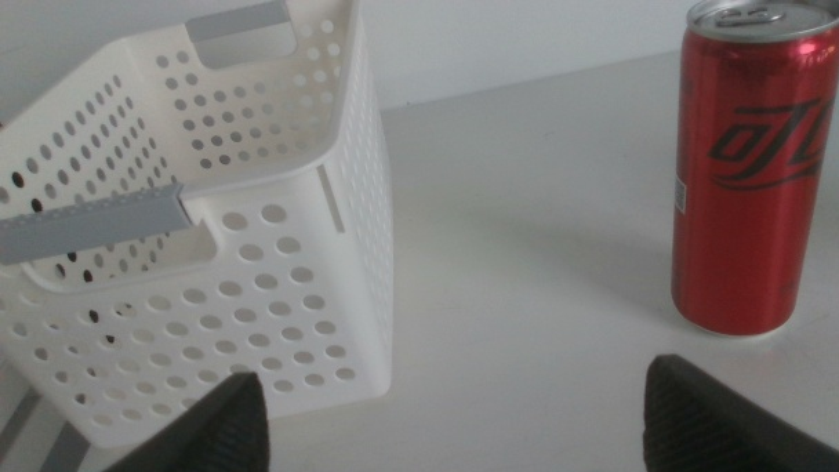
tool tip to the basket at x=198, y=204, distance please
15.3 cm.
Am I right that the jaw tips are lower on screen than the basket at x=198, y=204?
Yes.
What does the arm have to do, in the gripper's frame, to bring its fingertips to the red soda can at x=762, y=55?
Right 10.7 cm, then up 5.6 cm, then forward 12.6 cm.
